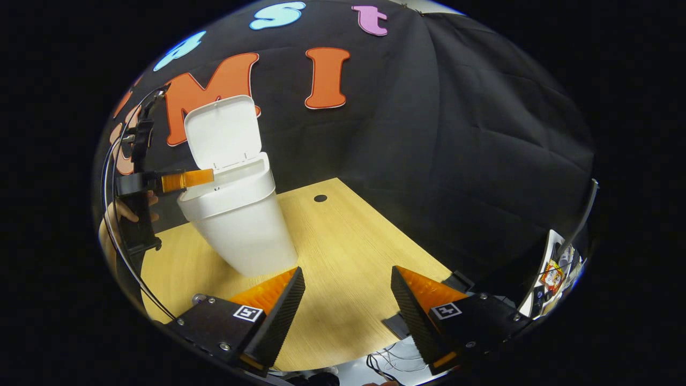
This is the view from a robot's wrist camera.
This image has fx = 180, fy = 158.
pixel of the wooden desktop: 343,241
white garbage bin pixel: 240,224
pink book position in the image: no pink book in view
